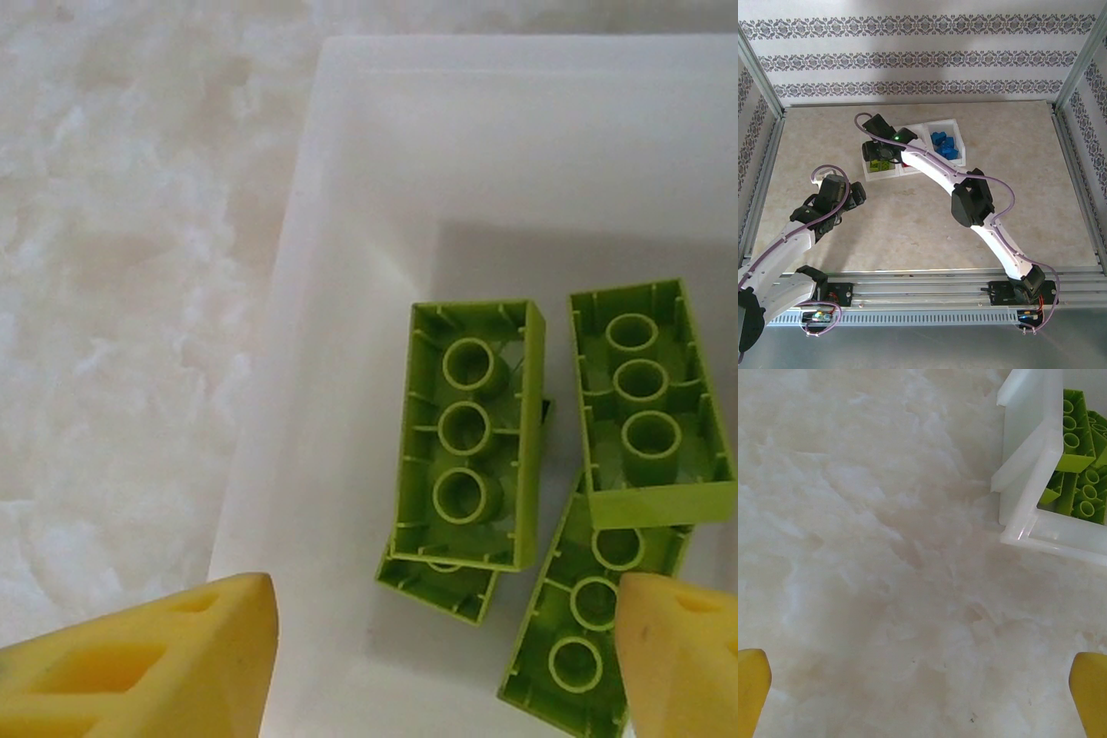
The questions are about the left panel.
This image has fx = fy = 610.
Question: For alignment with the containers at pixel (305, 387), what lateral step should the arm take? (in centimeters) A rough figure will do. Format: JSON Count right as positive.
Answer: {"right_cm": -3}

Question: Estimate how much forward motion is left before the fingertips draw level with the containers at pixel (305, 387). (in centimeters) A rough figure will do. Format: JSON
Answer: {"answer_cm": 5}

